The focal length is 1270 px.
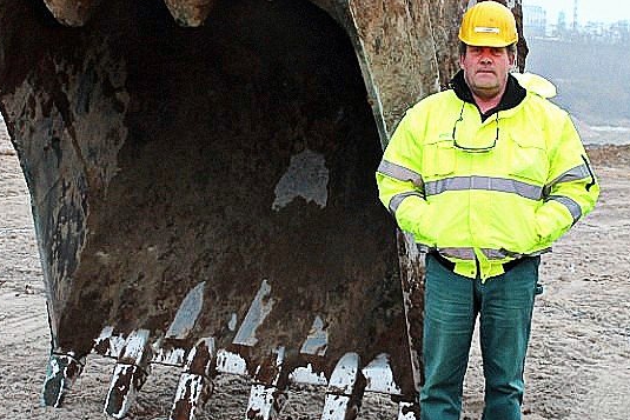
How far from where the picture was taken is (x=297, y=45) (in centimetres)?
457

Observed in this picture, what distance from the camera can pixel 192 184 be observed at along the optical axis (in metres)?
4.68

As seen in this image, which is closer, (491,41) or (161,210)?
(491,41)

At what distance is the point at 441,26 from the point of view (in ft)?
12.2

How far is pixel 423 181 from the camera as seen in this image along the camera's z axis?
339 cm

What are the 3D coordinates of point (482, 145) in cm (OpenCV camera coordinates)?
(44, -17, 329)

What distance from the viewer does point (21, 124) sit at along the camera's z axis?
421 centimetres

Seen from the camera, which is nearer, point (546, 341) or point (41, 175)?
point (41, 175)

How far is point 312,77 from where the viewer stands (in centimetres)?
461

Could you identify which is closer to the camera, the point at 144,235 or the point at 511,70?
the point at 511,70

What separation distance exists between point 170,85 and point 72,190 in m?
0.54

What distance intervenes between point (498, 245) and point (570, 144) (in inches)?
13.2

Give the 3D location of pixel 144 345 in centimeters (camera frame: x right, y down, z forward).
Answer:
(-58, 46, 436)

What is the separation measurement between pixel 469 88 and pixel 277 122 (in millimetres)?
1424

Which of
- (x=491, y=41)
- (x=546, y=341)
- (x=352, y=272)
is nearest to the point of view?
(x=491, y=41)

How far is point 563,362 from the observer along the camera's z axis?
519 cm

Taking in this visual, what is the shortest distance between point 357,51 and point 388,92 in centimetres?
16

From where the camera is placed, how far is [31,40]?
13.6 ft

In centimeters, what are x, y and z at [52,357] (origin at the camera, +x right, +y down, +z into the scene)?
(-90, 51, 441)

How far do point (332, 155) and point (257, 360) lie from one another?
820mm

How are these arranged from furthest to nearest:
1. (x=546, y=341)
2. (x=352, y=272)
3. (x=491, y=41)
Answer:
(x=546, y=341)
(x=352, y=272)
(x=491, y=41)

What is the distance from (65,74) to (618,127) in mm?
13825

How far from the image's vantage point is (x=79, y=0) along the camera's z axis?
3.76m
